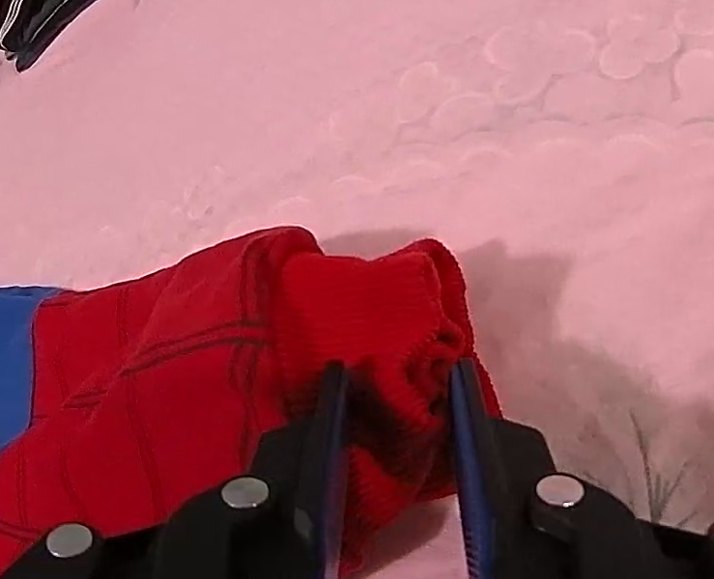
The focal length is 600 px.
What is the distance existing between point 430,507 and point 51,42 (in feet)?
1.93

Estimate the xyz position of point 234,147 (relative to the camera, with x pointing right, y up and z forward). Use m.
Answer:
(-0.057, 0.064, 0.264)

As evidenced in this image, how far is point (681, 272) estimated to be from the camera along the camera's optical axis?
0.441 feet

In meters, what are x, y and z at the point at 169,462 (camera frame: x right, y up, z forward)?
(-0.047, -0.044, 0.139)

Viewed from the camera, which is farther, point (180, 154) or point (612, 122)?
point (180, 154)

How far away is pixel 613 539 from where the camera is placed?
0.07 metres

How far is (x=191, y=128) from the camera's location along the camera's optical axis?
0.963ft

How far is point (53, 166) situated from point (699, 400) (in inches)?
16.30

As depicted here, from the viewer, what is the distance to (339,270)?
0.14m

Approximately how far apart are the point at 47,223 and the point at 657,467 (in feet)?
1.19

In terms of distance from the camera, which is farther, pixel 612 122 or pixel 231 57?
pixel 231 57

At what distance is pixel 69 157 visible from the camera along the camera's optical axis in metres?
0.37

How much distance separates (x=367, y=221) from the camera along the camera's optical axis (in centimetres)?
20.0

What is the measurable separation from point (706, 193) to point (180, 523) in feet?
0.48

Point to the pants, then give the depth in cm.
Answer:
(218,372), 13.4 cm

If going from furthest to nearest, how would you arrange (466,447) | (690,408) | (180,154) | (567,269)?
1. (180,154)
2. (567,269)
3. (690,408)
4. (466,447)

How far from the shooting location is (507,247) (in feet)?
0.54

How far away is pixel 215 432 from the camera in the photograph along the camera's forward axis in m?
0.13
